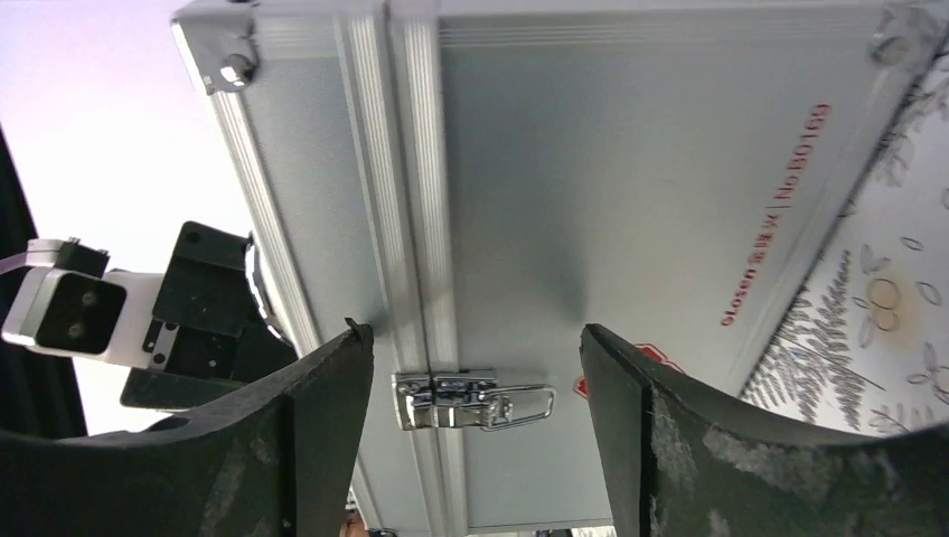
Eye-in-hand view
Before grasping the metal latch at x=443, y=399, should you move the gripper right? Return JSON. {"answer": false}
